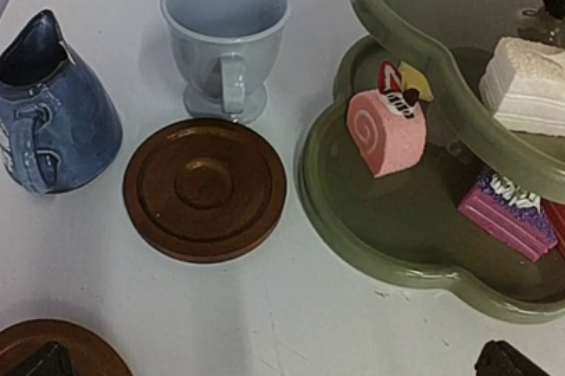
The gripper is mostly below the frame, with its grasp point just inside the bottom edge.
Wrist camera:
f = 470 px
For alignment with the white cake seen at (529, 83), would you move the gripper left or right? Right, judging by the image.
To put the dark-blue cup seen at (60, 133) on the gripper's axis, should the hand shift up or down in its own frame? You'd move down.
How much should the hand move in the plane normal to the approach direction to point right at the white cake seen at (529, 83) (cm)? You'd move 10.7 cm right and 2.8 cm up.
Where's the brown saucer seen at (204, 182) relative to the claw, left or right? The answer is left.
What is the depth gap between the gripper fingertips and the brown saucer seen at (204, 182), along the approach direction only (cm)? Around 20.8 cm forward.
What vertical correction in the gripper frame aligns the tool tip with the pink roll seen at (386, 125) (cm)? The gripper should go 4.2 cm down.
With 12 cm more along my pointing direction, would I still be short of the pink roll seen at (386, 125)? Yes.
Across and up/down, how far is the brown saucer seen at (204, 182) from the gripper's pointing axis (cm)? It's 5.1 cm left and 7.8 cm down.
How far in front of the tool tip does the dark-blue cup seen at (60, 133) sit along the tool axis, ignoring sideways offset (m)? 0.184 m ahead.
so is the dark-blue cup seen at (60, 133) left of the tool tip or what Yes.
